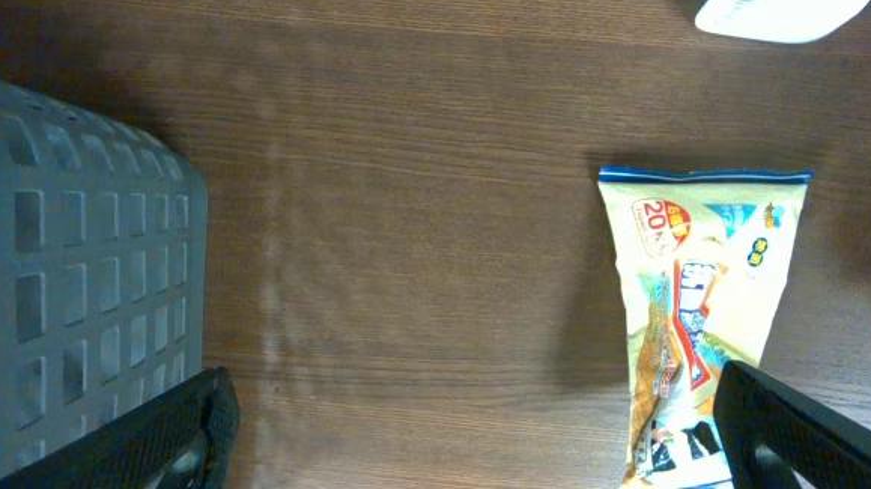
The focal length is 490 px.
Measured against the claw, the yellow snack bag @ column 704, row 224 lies right.
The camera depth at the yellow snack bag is 0.320 m.
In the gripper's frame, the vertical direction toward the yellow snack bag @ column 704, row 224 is down.
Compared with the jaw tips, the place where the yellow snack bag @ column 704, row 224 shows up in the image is higher.
